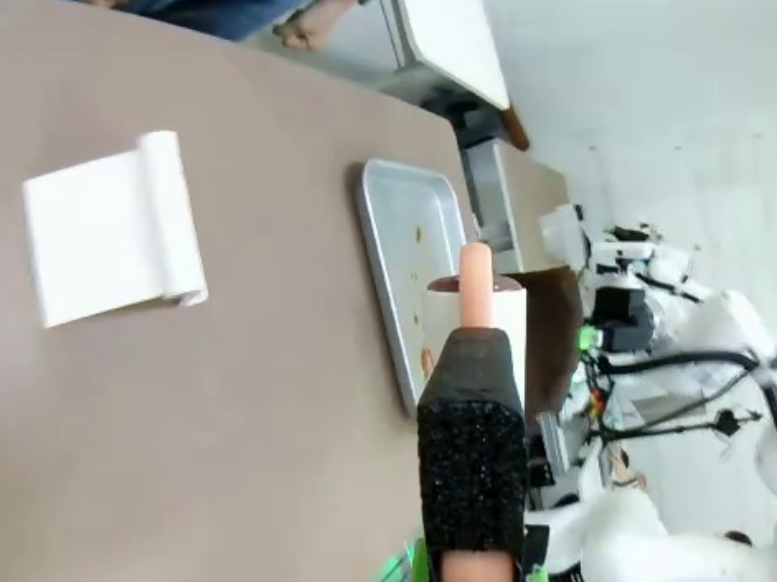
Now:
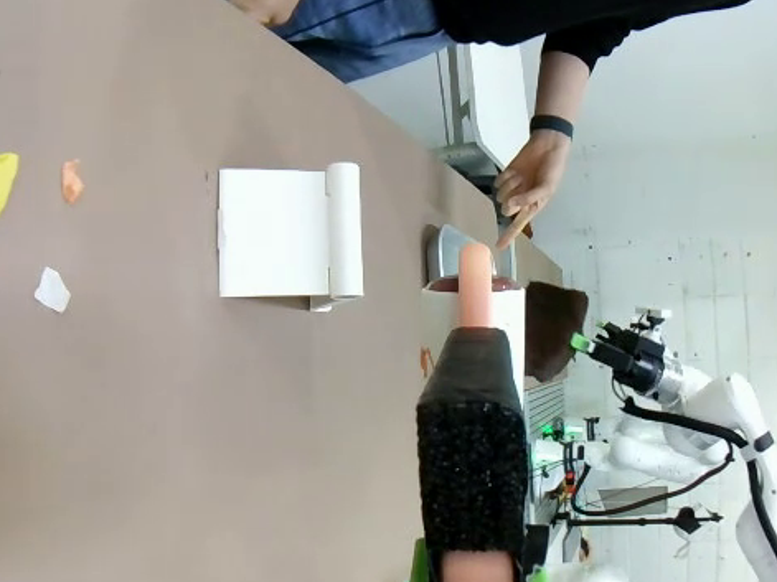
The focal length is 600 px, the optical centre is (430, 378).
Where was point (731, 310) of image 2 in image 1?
[748, 197]
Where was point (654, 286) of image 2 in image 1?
[664, 178]
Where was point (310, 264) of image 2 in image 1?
[140, 264]
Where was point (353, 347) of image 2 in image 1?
[257, 331]
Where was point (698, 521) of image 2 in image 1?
[737, 423]
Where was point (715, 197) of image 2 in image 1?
[714, 81]
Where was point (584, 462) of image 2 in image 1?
[608, 378]
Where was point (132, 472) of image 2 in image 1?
out of view
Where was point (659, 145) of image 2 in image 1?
[647, 35]
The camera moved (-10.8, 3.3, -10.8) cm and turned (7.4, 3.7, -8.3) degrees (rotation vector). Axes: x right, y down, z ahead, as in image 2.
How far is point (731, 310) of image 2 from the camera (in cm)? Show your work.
Same point in image 1: (748, 197)
Lens distortion: too large to triangulate
Estimated depth: about 355.7 cm
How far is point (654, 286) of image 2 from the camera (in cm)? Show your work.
Same point in image 1: (664, 178)
Lens distortion: too large to triangulate
Estimated depth: about 374.7 cm
